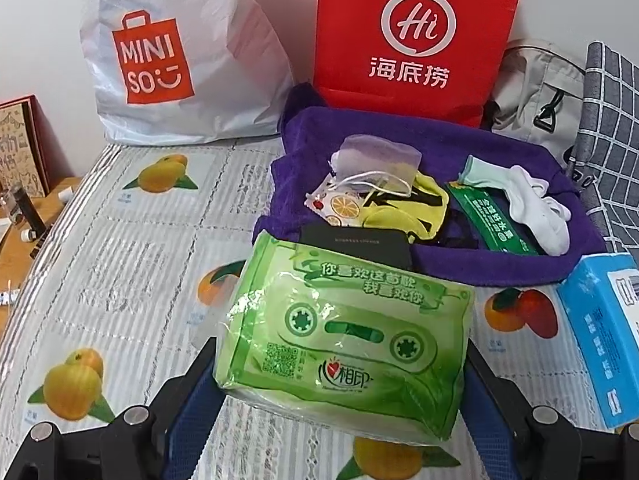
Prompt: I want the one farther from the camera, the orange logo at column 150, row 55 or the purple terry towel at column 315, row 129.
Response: the purple terry towel

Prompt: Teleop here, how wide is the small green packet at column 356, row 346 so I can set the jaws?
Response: roughly 0.050 meters

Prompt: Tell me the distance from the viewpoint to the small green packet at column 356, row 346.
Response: roughly 0.098 meters

